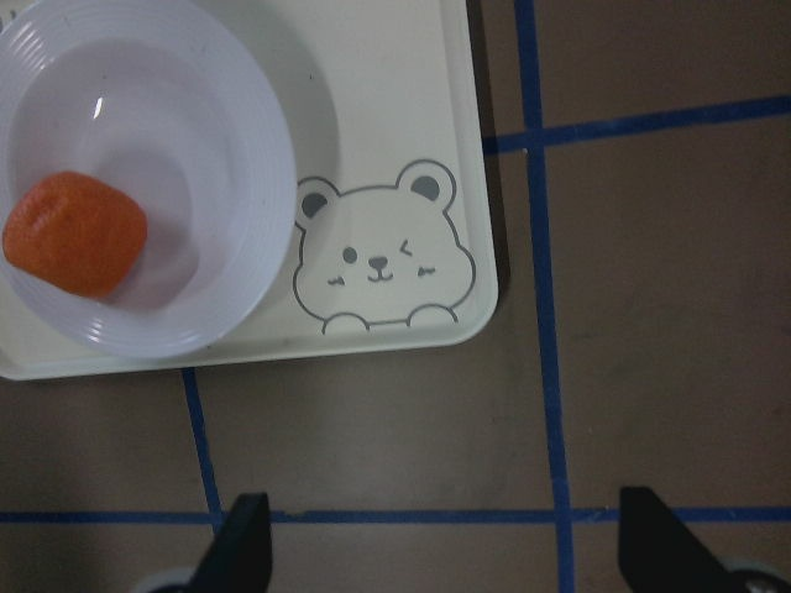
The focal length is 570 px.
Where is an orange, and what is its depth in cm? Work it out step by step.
Position in the image: (76, 234)
Edge pixels: (50, 282), (101, 181)
Size in the image = √((101 − 50)² + (282 − 181)²) = 113 px
True size ≈ 6.3 cm
Depth = focal length × true size / size in the image = 570 × 6.3 / 113 = 31.8 cm
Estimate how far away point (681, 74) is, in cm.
29.7
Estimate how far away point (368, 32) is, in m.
0.323
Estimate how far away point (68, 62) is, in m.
0.337
